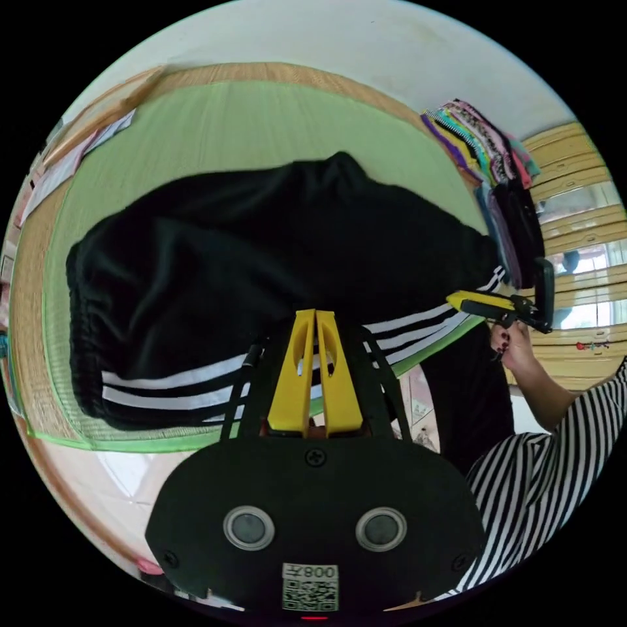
* **the surface at (352, 394) range from camera:** 7.1cm
* **sensor-to-surface at (283, 401) distance:** 6.8cm
* **camera range to the surface at (347, 171):** 19.5cm
* **estimated depth of the surface at (340, 412):** 6.5cm
* **the surface at (273, 412) camera depth:** 6.4cm
